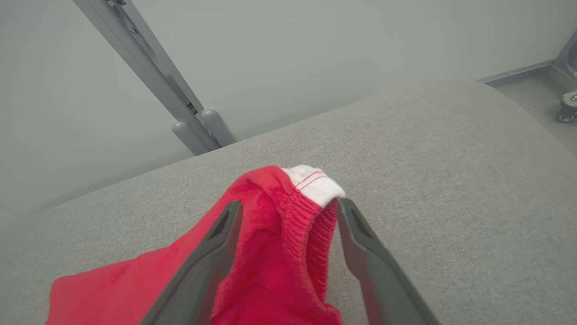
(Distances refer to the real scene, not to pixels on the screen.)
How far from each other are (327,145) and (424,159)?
9.6 centimetres

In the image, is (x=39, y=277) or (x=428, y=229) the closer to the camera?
(x=428, y=229)

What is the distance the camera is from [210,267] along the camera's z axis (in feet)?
0.228

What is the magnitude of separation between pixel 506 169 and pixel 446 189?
0.197ft

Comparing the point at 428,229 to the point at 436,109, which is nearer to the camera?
the point at 428,229

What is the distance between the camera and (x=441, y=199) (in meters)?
0.202

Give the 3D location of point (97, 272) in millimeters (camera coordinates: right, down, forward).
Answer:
(-175, 100, 202)

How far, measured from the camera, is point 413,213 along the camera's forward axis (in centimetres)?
19.9

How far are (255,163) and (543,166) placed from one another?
0.276m

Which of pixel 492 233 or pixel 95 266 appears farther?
pixel 95 266

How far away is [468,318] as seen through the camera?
0.484ft

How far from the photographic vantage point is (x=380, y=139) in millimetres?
255

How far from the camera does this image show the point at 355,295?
167 mm

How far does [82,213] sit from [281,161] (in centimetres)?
25.1

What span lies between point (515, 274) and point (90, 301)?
336 mm

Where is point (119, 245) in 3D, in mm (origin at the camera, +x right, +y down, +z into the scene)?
(-175, 85, 232)

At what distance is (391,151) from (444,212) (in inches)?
3.03

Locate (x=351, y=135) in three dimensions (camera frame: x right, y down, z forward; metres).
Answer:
(0.070, -0.029, 0.267)

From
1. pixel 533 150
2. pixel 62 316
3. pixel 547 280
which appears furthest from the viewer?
pixel 533 150

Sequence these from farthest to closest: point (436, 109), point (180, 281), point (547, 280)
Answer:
point (436, 109)
point (547, 280)
point (180, 281)

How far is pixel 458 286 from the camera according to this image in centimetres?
16.0

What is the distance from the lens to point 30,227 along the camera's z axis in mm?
278

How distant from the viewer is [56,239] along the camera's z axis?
25.4 cm
